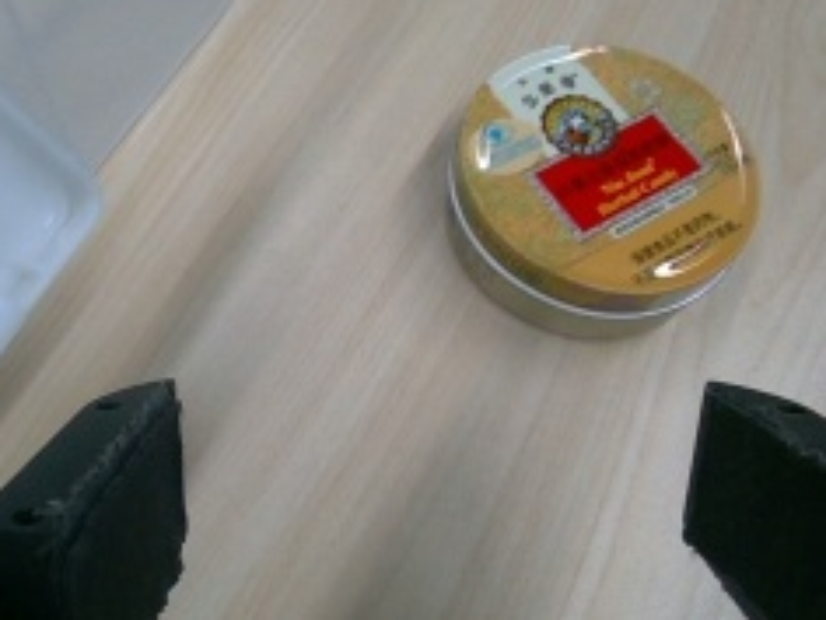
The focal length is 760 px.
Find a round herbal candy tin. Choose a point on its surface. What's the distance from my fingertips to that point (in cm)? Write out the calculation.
Where the fingertips would meet: pixel (436, 432), depth: about 11.4 cm
Round herbal candy tin: pixel (603, 176), depth: about 17.2 cm
Ahead = object depth - fingertip depth = 17.2 - 11.4 = 5.8 cm
Right of the fingertips: about 4.3 cm
Down from the fingertips: about -5.4 cm
Distance = sqrt(ahead^2 + right^2 + down^2) = sqrt(5.8^2 + 4.3^2 + (-5.4)^2) = 9.0 cm
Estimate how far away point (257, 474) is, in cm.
16.6
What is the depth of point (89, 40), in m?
0.167
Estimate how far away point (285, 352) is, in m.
0.177
